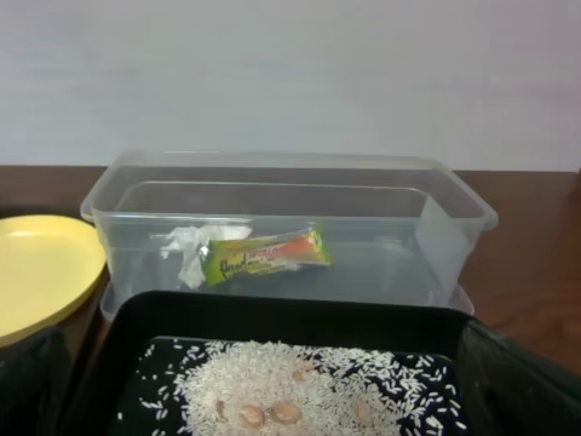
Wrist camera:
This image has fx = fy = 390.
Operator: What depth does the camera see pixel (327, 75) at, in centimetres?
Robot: 55
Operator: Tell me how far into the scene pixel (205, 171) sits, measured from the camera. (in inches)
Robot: 15
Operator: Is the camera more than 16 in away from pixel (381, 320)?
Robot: no
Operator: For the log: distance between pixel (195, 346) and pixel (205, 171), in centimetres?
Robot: 17
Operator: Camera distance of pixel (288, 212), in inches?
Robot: 17
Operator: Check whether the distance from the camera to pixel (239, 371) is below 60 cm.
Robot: yes
